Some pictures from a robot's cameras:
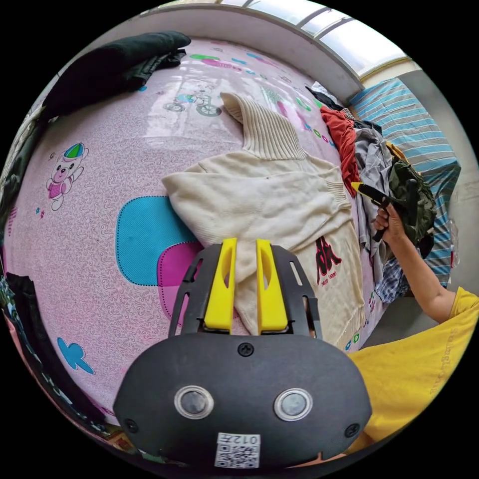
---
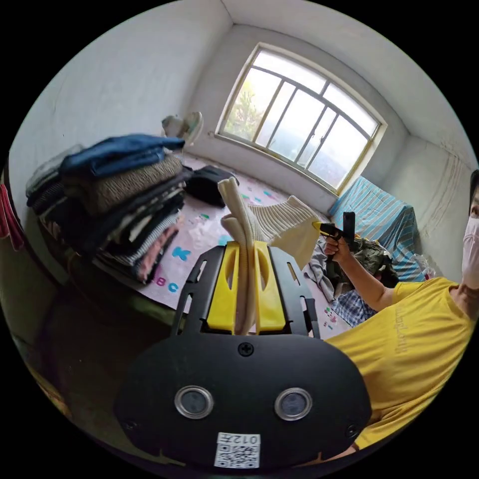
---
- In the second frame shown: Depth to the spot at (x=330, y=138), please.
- approx. 1.740 m
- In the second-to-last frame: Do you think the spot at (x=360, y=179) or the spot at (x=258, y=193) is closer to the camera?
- the spot at (x=258, y=193)
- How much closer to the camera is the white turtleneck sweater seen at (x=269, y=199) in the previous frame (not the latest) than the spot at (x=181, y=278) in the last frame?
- 0.349 m
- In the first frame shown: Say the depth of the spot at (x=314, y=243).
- approx. 0.267 m
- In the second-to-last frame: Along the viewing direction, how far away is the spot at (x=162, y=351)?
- approx. 0.043 m
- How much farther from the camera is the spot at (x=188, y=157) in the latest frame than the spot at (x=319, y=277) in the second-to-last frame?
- 1.626 m
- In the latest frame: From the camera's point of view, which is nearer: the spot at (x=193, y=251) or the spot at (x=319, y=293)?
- the spot at (x=193, y=251)
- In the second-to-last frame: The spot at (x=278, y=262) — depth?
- approx. 0.097 m
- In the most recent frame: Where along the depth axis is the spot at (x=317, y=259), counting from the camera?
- approx. 1.031 m
